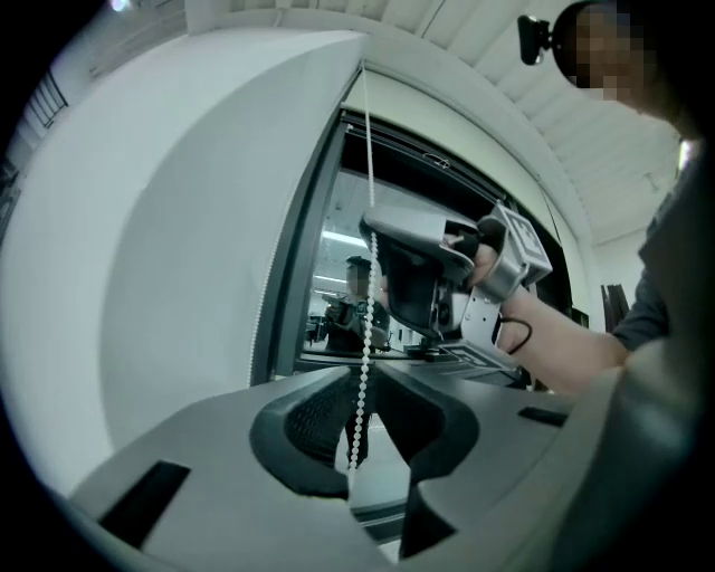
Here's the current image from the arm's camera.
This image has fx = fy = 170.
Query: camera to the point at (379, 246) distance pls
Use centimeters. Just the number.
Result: 16.3
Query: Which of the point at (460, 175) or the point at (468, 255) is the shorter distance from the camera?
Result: point at (468, 255)
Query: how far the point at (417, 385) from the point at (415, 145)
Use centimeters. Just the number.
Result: 71.7
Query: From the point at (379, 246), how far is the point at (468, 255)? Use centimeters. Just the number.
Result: 8.2
